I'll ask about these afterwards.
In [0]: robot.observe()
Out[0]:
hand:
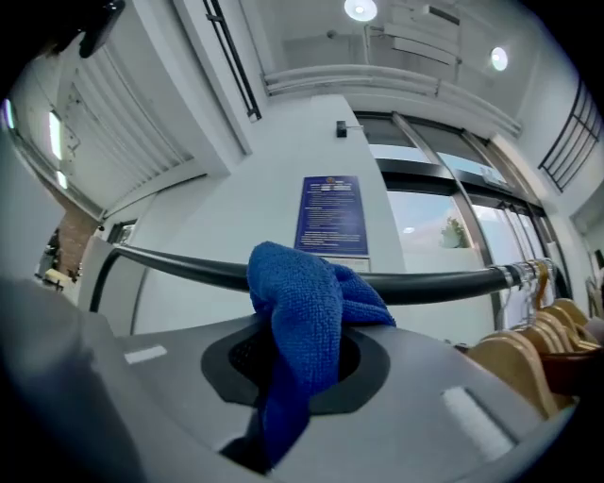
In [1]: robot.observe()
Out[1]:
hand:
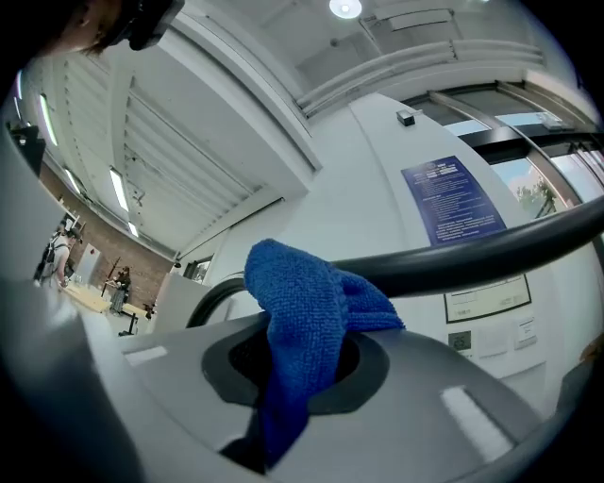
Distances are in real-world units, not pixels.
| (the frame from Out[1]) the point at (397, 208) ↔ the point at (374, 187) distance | 0.199 m |
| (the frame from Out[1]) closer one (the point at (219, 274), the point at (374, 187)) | the point at (374, 187) |
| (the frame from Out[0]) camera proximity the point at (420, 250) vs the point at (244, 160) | the point at (420, 250) |
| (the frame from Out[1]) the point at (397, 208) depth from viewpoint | 0.525 m |
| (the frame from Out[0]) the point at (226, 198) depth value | 0.860 m |
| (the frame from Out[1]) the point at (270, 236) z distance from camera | 1.057 m |
